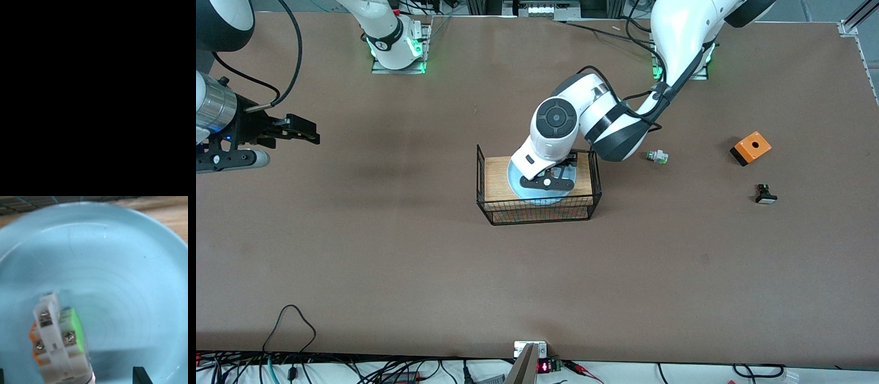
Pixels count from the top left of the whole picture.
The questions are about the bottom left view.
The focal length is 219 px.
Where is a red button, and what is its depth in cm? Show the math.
Position in the image: (62, 349)
Opposite edges: (35, 360), (84, 347)
Apparent size = sqrt((84 - 35)^2 + (360 - 347)^2) = 51 px
Actual size ≈ 3.1 cm
Distance from the camera = focal length * actual size / apparent size = 219 * 3.1 / 51 = 13.3 cm
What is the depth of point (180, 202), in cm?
14.7
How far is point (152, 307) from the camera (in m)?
0.168
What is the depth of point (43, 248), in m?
0.146
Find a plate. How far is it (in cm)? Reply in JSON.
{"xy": [143, 287], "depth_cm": 16.2}
